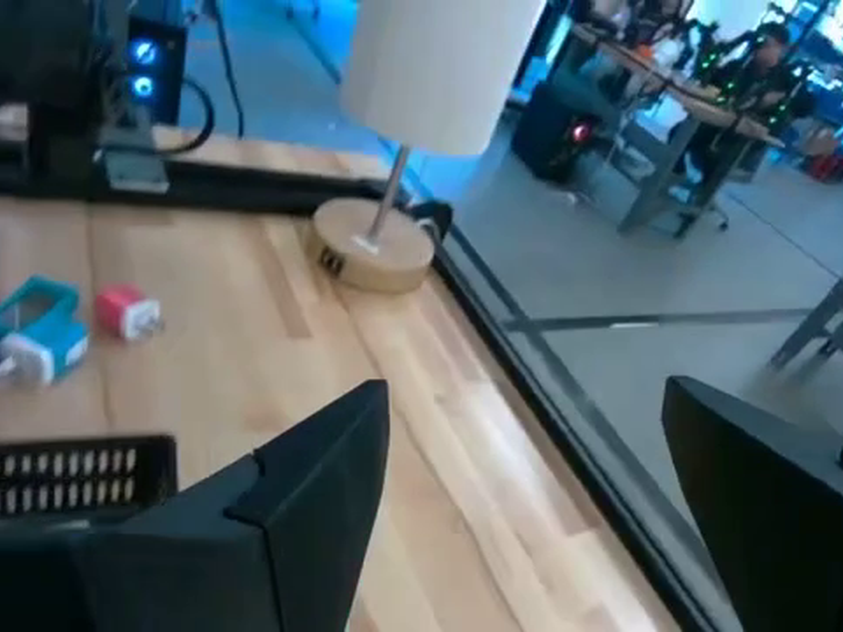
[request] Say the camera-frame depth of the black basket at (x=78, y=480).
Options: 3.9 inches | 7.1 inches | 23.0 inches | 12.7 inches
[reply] 12.7 inches
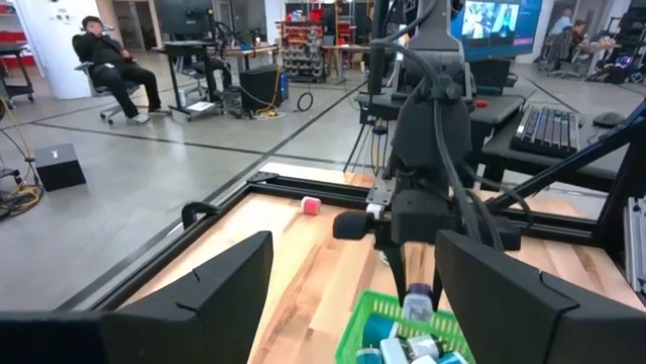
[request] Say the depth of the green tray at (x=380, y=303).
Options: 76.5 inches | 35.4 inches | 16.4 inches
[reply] 16.4 inches
